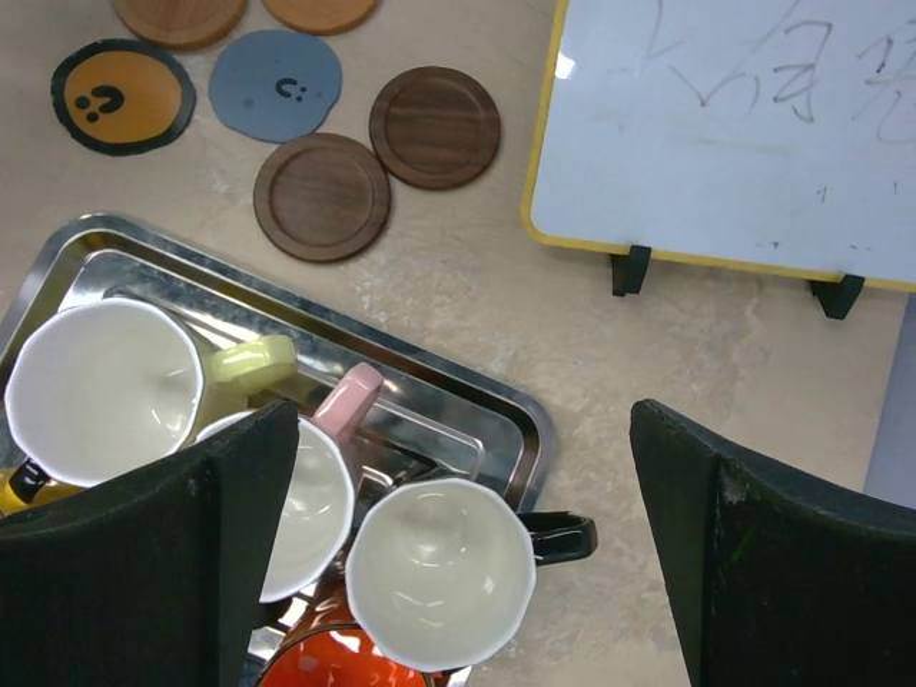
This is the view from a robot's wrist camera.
Q1. Someone directly in front of the camera, looking back at it, wants to face the blue coaster at (275,82). Should they turn right or left?
A1. right

Q2. Would the small whiteboard at (717,132) have to move leftward in the picture to reach its centre?
A2. yes

